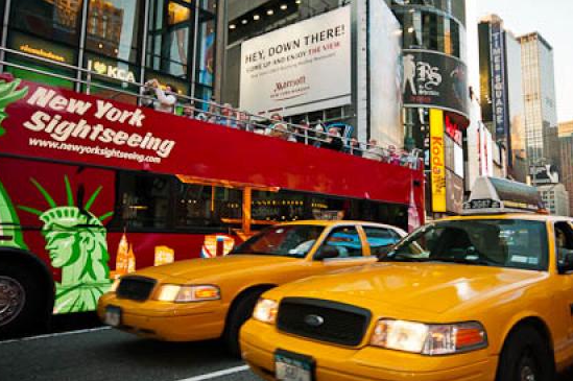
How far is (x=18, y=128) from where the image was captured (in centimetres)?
644

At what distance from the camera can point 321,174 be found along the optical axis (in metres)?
10.2

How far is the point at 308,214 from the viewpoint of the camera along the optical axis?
9.71 meters

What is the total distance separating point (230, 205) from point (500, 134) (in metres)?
73.5

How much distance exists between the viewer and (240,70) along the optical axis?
117 feet

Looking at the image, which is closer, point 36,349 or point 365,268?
point 365,268

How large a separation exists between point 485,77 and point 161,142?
7854cm

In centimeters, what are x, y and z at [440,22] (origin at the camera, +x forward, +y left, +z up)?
(3640, -1310, 1426)

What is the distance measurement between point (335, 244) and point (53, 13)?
12.5 metres

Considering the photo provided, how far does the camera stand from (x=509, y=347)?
2.76 meters

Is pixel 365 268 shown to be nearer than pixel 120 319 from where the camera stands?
Yes

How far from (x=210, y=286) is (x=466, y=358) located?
2880 mm

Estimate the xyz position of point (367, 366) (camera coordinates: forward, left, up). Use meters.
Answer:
(2.54, -0.47, -1.00)

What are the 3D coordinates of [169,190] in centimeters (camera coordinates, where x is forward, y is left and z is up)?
(780, 193, 1)

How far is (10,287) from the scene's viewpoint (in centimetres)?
624

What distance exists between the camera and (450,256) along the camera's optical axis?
402cm

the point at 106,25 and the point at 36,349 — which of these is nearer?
the point at 36,349

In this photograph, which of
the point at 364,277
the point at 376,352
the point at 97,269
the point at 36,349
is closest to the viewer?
the point at 376,352

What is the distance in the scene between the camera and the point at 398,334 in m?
2.64

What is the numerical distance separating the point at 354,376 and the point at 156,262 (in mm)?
5500

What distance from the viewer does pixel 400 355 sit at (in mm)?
2541

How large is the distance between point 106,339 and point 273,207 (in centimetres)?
407

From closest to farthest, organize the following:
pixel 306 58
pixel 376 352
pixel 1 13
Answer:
1. pixel 376 352
2. pixel 1 13
3. pixel 306 58
